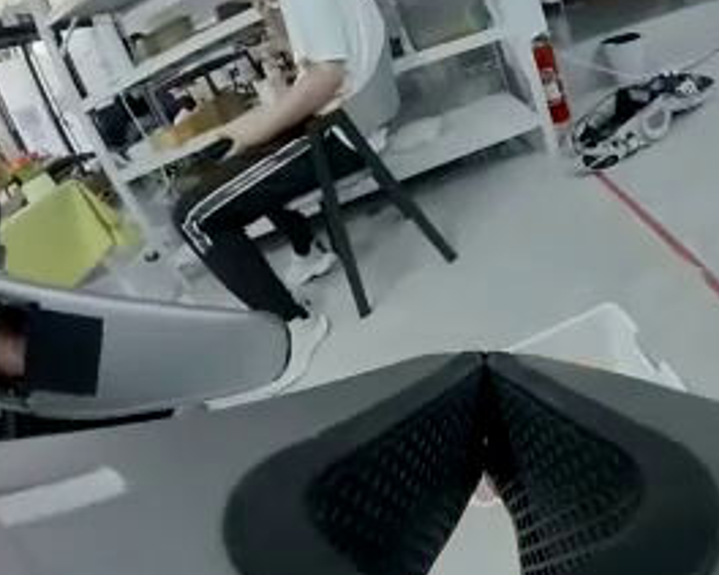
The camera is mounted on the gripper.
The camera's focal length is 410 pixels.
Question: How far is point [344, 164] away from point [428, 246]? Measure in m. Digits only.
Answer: 0.51

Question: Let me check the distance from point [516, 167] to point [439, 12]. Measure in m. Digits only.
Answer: 0.74

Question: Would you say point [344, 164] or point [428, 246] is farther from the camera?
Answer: point [428, 246]

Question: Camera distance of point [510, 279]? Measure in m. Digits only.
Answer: 1.16

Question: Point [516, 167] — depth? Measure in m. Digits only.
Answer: 1.62

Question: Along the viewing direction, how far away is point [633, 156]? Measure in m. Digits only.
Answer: 1.25

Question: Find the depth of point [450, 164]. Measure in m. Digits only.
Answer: 1.94

